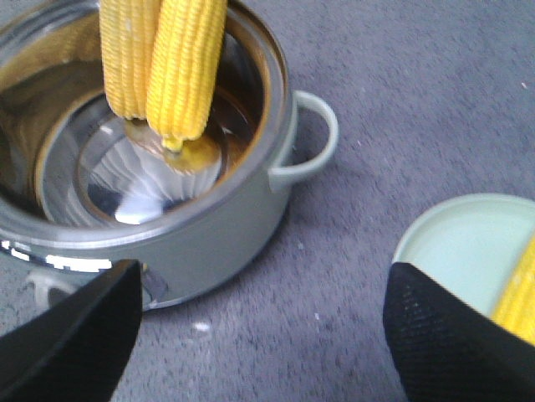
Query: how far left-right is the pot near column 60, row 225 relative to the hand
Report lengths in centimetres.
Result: 11.7 to the left
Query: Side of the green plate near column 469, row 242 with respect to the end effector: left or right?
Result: right
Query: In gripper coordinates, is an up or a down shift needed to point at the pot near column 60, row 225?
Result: down
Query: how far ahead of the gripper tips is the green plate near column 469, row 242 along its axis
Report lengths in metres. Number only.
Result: 0.212
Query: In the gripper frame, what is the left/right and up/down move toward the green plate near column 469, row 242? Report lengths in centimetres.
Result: 17.4 to the right; 9.9 down
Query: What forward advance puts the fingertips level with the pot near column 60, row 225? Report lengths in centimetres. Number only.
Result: 11.5
